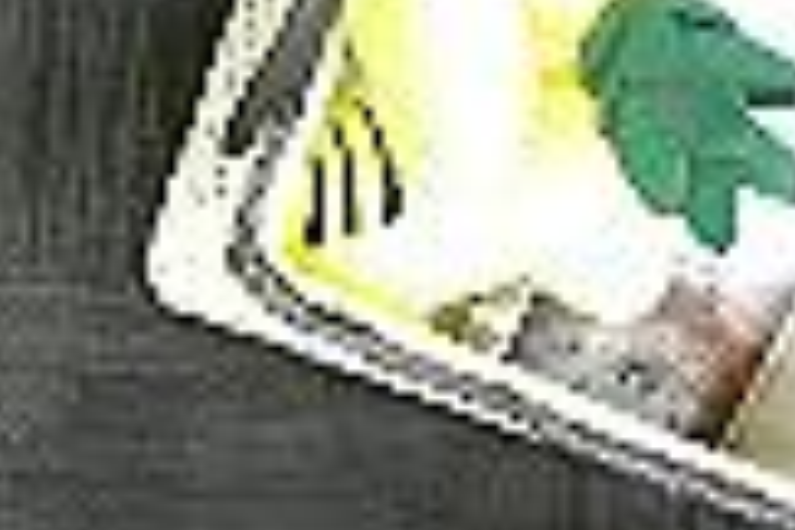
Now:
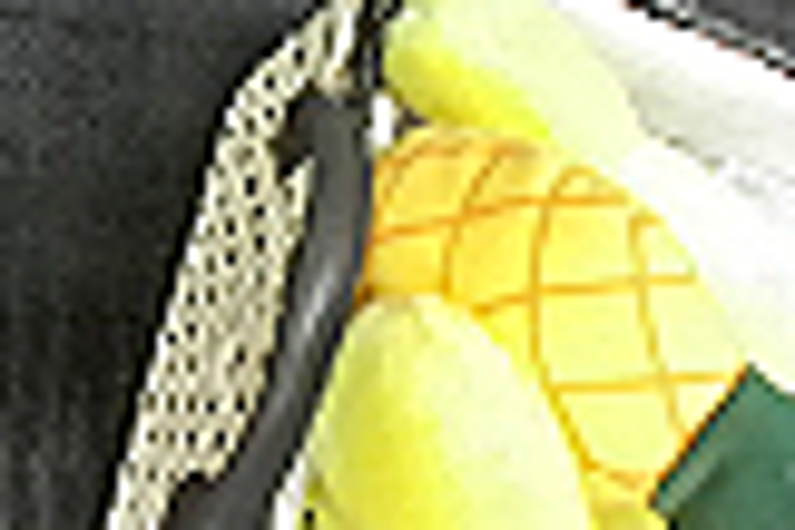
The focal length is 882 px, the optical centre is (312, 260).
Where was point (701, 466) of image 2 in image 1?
[610, 25]
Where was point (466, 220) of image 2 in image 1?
out of view
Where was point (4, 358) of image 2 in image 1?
[98, 41]
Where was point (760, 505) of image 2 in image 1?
[645, 42]
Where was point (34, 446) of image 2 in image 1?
[118, 114]
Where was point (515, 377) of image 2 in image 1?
out of view
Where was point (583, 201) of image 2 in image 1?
out of view
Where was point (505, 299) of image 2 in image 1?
out of view
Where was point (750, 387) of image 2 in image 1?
out of view
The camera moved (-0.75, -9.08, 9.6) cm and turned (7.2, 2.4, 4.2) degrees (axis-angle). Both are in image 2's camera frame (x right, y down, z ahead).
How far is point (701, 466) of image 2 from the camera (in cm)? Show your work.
Same point in image 1: (610, 25)
Lens distortion: small
With the camera's turn undone = (610, 25) rotated by (-7.2, -2.4, -4.2) degrees = (549, 124)
Disparity in y = 124 - 466 = -342 px
Pixels from centre = 124 - 260 = -136 px
Depth = (focal length * move down - pixels from centre * move ahead) / disparity = (882 * (-9.08) - (-136) * 9.6) / (-342) = (-8008.56 - (-1305.6)) / (-342) = -6702.96 / (-342) = 19.6 cm
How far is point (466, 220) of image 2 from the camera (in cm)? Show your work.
Same point in image 1: out of view, so can't triangulate
Estimated depth: about 20.6 cm
